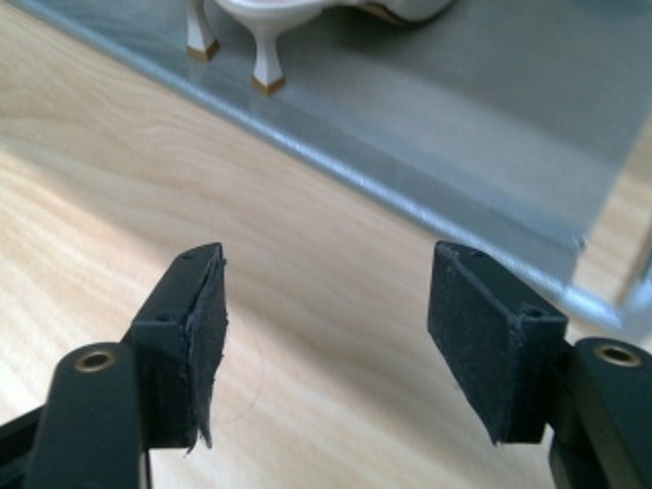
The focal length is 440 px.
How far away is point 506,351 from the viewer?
0.246ft

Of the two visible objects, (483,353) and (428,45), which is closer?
(483,353)

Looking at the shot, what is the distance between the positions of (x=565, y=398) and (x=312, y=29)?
268mm

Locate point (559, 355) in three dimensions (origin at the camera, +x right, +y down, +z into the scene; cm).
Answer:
(3.7, 1.8, 7.4)

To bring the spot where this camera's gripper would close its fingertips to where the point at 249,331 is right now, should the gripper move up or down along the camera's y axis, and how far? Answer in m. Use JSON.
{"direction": "down", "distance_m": 0.031}

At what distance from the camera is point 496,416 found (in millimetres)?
79

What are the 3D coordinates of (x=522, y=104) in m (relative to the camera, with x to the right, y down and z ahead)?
(0.110, -0.078, 0.257)

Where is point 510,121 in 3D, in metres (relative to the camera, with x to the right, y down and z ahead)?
(0.101, -0.068, 0.252)

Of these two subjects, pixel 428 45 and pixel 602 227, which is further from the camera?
pixel 428 45

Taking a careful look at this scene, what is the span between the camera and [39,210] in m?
0.23

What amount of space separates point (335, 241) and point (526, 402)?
0.15m

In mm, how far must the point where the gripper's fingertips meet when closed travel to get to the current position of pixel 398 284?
105

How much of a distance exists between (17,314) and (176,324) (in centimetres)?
18.4

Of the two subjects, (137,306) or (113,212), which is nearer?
(137,306)

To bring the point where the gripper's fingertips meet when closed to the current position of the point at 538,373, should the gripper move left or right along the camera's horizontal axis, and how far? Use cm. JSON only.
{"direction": "right", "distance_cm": 3.4}

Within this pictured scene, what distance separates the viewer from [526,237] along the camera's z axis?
0.22 metres

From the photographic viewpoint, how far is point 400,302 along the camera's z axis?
208 mm

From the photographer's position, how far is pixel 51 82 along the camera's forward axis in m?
0.26

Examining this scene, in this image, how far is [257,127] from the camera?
0.25 metres

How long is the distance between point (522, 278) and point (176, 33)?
250 millimetres

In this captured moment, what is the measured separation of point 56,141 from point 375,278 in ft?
0.65

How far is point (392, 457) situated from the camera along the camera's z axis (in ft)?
0.59

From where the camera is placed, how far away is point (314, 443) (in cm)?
18.2

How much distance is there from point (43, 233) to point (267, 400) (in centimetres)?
14.6

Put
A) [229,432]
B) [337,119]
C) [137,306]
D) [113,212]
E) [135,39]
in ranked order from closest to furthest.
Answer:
[229,432] < [137,306] < [113,212] < [337,119] < [135,39]

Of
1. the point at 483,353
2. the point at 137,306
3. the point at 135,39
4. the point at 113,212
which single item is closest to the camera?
the point at 483,353

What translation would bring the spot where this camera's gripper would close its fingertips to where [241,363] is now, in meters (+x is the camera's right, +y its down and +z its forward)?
(-0.038, 0.045, 0.082)
